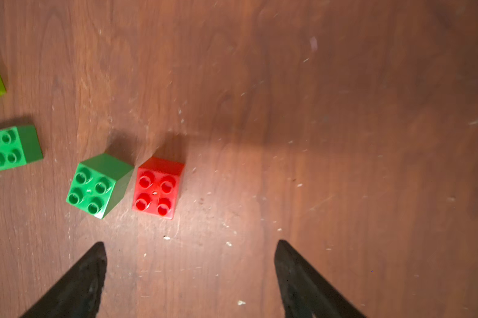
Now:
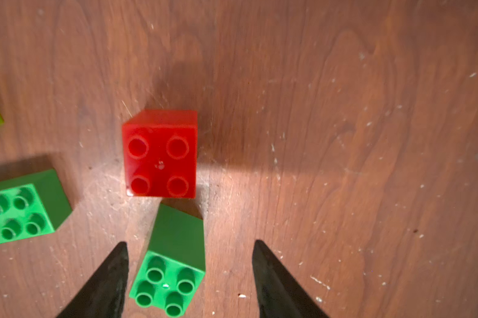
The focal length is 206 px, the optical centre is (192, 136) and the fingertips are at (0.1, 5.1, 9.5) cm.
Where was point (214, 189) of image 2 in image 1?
[141, 143]
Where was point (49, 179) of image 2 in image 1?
[30, 131]
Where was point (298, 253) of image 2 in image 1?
[207, 199]
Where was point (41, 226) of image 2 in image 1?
[18, 157]
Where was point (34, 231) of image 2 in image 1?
[12, 160]
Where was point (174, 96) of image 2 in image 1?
[113, 75]
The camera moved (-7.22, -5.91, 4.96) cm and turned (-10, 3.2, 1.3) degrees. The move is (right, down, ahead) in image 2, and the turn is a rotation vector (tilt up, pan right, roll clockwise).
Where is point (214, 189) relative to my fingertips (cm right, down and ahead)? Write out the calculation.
In image 1: (141, 143)
Lens distortion: small
Corrected for the turn = (141, 143) rotated by (10, -3.2, -1.3) degrees = (128, 108)
Parallax in x = 128 - 214 = -86 px
Pixels from centre = 128 - 192 = -64 px
Depth = (focal length * move right - pixels from centre * move ahead) / parallax = (206 * (-7.22) - (-64) * 4.96) / (-86) = (-1487.32 - (-317.44)) / (-86) = -1169.88 / (-86) = 13.6 cm
Right of the camera ~ 1.5 cm
Down from the camera ~ 3.3 cm
Offset = (right, down, depth) - fingertips = (1.5, 3.3, 13.6) - (0.1, 5.1, 9.5) = (1.4, -1.8, 4.1) cm
Between the fingers? no
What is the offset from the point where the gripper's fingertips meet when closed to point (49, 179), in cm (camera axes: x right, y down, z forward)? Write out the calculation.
In image 1: (30, 131)
Lens distortion: small
Corrected for the turn = (30, 131) rotated by (10, -3.2, -1.3) degrees = (7, 97)
Parallax in y = 97 - 179 = -82 px
Pixels from centre = 97 - 136 = -39 px
Depth = (focal length * move down - pixels from centre * move ahead) / parallax = (206 * (-5.91) - (-39) * 4.96) / (-82) = (-1217.46 - (-193.44)) / (-82) = -1024.02 / (-82) = 12.5 cm
Right of the camera ~ -8.6 cm
Down from the camera ~ 2.4 cm
Offset = (right, down, depth) - fingertips = (-8.6, 2.4, 12.5) - (0.1, 5.1, 9.5) = (-8.7, -2.7, 3.0) cm
Between the fingers? no
